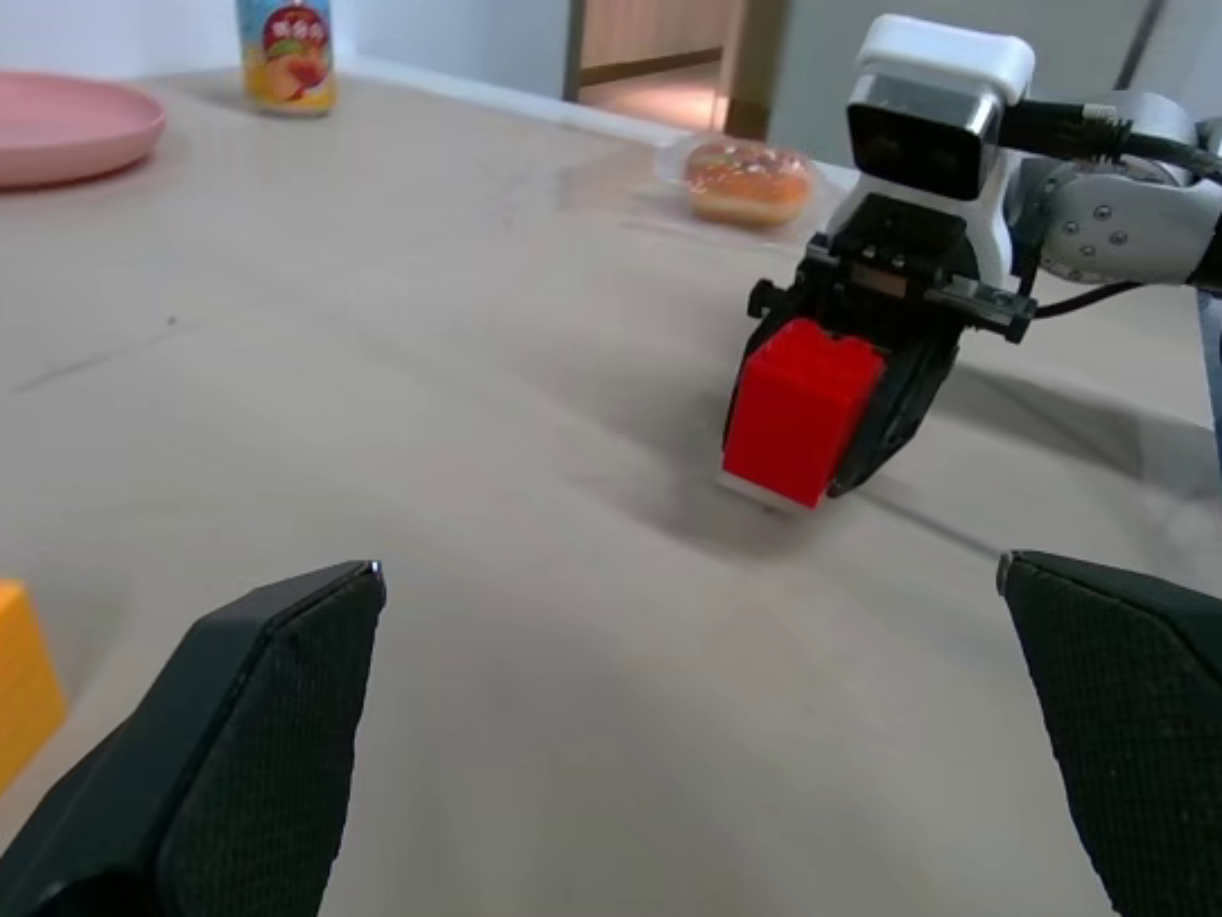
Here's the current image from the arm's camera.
Prompt: If the picture were gradually cropped from its left side, which of the bun at x=739, y=181 or the can at x=287, y=66 would survive longer?
1. the can
2. the bun
Response: 2

Prompt: Suppose the bun at x=739, y=181 and the can at x=287, y=66 trade spots. Would the bun at x=739, y=181 then be the one farther left in the image?
1. yes
2. no
Response: 1

